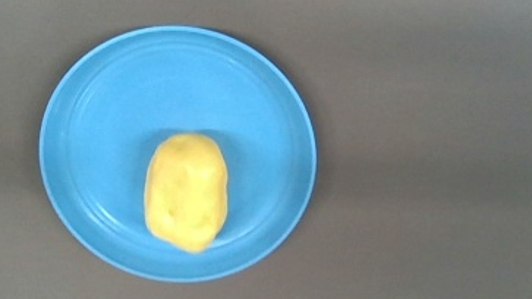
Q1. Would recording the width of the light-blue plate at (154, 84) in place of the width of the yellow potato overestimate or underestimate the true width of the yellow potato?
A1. overestimate

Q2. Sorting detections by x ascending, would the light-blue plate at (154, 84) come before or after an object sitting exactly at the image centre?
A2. before

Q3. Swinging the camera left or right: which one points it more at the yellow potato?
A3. left

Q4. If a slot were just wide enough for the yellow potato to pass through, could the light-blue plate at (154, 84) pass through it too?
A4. no

